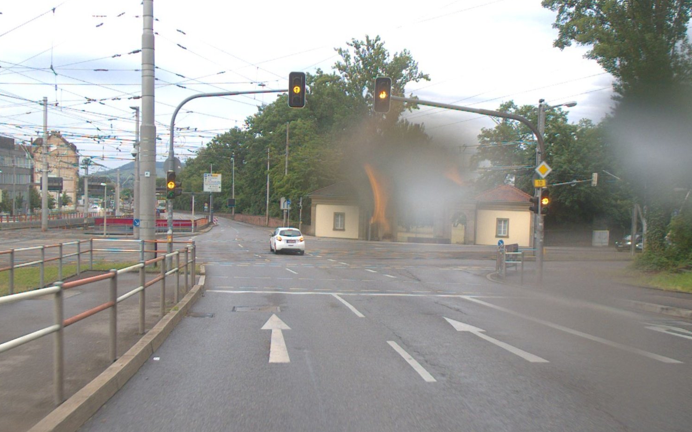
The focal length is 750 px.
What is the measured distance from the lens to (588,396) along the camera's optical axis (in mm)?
7503

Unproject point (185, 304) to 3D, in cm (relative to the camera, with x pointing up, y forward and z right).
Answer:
(-163, 1433, -308)

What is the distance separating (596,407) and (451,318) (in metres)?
7.38

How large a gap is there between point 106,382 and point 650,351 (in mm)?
7469

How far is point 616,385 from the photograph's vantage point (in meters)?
8.10

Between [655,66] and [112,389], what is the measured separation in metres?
25.3

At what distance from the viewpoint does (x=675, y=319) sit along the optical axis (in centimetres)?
1548

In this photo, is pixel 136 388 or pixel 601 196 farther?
pixel 601 196

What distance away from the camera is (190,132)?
3321 cm

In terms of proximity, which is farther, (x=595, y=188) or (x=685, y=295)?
(x=595, y=188)

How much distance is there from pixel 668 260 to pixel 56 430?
28507mm

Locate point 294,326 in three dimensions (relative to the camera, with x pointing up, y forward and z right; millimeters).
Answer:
(-1802, 12745, -884)

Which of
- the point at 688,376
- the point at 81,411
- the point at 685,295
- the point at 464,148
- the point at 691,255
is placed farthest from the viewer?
the point at 464,148

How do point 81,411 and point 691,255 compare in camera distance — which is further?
point 691,255

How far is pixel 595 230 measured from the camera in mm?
77771

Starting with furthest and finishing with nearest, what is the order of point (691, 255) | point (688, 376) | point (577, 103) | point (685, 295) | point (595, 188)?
point (595, 188), point (577, 103), point (691, 255), point (685, 295), point (688, 376)

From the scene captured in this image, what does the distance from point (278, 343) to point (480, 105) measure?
19836mm

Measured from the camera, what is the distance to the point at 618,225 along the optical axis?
77792mm

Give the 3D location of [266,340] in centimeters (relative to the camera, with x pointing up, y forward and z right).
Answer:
(-175, 1100, -117)

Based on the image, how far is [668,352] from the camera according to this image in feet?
34.9

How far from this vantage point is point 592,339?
11.8 m

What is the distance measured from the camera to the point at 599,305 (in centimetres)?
1838

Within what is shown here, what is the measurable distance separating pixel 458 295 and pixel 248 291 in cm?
571
